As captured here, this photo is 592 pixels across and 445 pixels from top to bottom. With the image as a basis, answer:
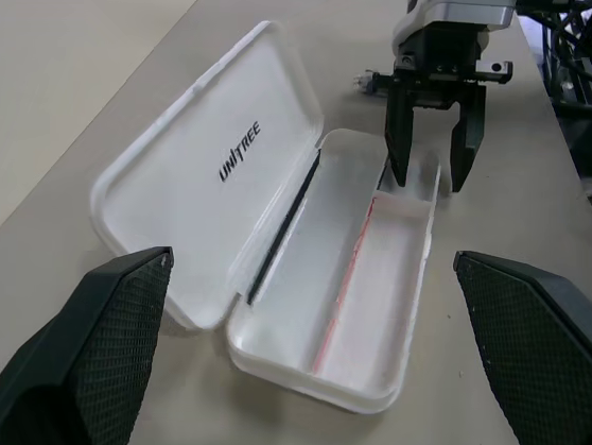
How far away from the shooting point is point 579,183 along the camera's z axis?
0.306 m

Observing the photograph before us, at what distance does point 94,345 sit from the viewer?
62 mm

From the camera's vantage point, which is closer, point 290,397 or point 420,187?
point 290,397

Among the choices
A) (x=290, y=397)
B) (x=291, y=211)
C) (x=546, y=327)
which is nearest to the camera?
(x=546, y=327)

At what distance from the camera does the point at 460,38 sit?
258mm

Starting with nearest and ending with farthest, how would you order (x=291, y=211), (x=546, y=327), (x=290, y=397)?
(x=546, y=327) < (x=290, y=397) < (x=291, y=211)

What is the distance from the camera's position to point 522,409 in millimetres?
74

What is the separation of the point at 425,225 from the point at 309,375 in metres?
0.126

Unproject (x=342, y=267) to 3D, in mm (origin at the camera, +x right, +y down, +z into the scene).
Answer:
(28, 27, 257)

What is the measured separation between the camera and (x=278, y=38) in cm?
29.1

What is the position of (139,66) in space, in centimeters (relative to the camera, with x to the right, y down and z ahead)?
(-17.8, -17.8, 47.5)

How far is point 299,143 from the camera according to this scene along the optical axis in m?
0.318

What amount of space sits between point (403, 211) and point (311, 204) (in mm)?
63

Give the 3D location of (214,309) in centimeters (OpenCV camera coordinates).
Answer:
(-4.4, 4.7, 22.6)

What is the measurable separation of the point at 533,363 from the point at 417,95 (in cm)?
24.9

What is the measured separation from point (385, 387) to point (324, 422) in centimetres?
3.5

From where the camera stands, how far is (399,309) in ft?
0.771

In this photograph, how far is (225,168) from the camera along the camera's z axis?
0.793 ft

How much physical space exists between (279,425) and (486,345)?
142 mm

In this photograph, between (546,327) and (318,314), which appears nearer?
(546,327)

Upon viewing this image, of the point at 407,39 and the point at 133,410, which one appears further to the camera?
the point at 407,39

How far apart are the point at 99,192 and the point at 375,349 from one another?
0.155 meters

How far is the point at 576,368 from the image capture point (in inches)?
2.47
